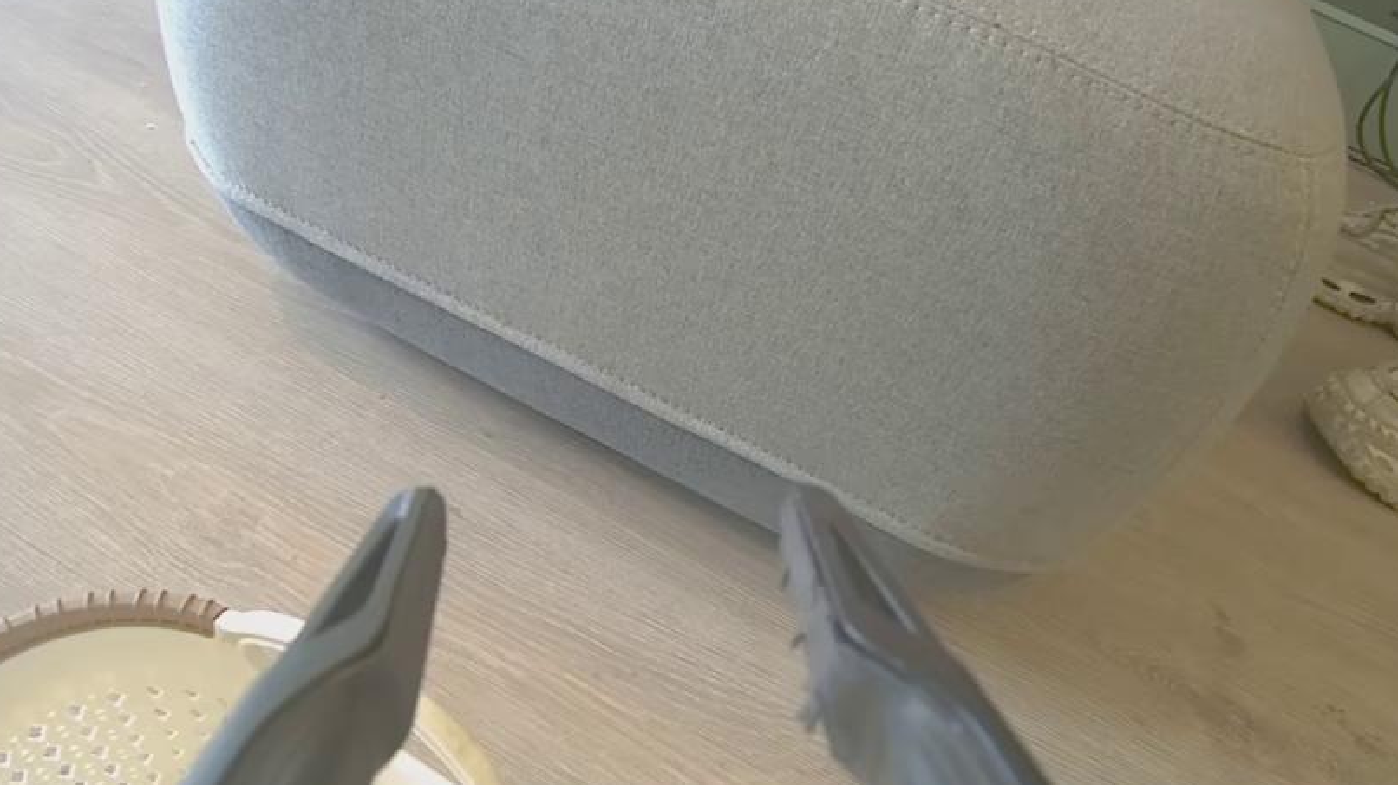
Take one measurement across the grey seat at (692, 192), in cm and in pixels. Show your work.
Actual span ≈ 54.4 cm
Edges: (219, 192), (1341, 192)
Span in pixels = 1341 − 219 = 1122 px
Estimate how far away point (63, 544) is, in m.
0.45
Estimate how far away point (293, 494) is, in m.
0.51
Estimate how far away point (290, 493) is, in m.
0.50
